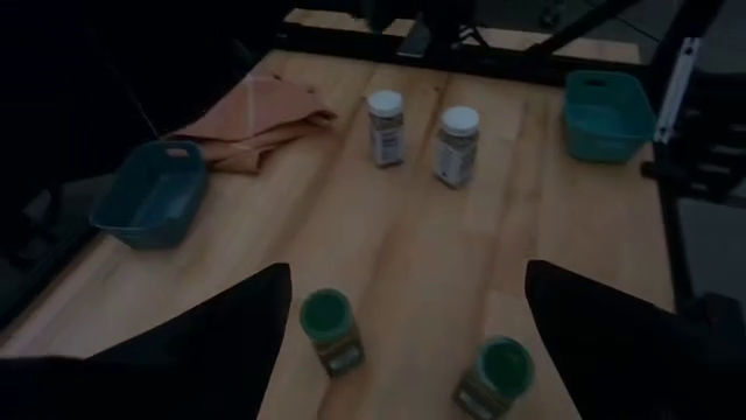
**Question:** With the gripper opened to 2.8 cm, will the tan-lidded spice jar located at (385, 100) fit between the fingers?
**Answer:** no

**Question:** How long is the tan-lidded spice jar located at (385, 100)? (Unit: cm) Reply in plain English.
**Answer:** Somewhere around 10.6 cm.

**Question:** I want the one farther from the camera, the round lid located at (504, 362) or the tan-lidded spice jar located at (385, 100). Reply in plain English.
**Answer:** That would be the tan-lidded spice jar.

